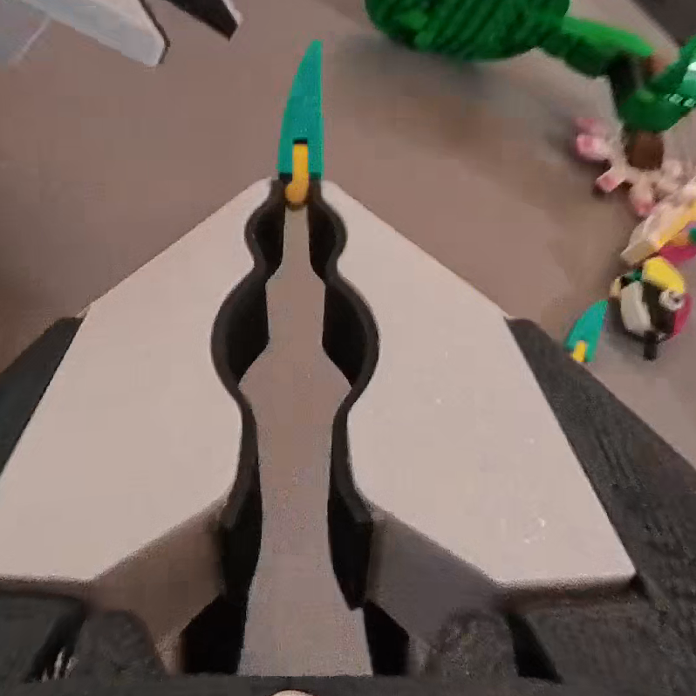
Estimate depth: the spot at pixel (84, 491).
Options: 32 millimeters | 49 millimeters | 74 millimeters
74 millimeters
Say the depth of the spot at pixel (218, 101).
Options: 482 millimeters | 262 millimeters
262 millimeters
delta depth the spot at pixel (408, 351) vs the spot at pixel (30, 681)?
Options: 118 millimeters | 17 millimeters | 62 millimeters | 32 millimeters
32 millimeters
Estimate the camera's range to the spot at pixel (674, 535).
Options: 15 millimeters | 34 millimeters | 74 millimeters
74 millimeters
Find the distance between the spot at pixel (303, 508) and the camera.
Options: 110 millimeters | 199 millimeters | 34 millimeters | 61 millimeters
199 millimeters
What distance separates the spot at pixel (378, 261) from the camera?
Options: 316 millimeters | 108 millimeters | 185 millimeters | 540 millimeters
108 millimeters
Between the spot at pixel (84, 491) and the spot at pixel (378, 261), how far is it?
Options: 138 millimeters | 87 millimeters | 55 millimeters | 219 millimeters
55 millimeters
